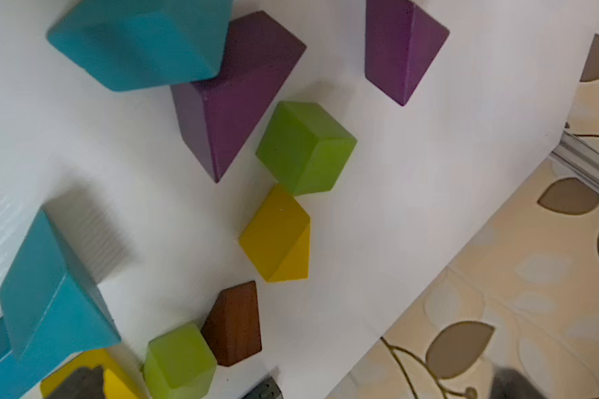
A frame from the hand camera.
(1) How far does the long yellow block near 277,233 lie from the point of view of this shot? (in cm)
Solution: Relative to the camera, the long yellow block near 277,233 sits at a depth of 24.2 cm.
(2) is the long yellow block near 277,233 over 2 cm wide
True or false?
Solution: true
